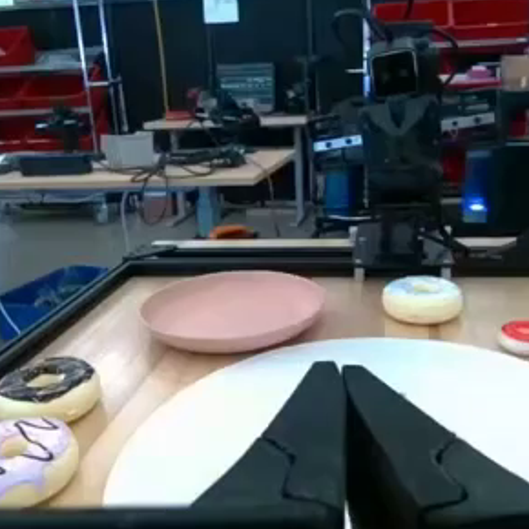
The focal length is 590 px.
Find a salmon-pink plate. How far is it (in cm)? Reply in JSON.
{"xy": [223, 312], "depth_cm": 65.7}
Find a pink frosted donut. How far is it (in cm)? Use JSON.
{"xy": [13, 464], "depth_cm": 36.5}
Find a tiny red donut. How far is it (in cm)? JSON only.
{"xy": [524, 331], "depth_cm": 55.6}
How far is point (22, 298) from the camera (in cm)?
290.2
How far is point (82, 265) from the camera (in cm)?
329.8
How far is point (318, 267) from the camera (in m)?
0.768
